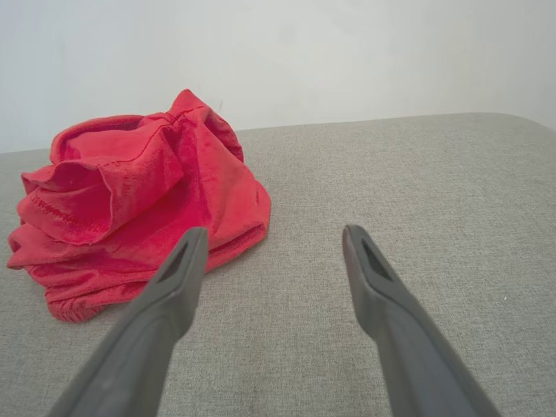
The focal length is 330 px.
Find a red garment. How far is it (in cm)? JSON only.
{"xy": [147, 176], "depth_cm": 20.1}
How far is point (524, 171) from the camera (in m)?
0.320
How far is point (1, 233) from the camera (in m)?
0.298
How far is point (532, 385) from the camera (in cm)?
16.8
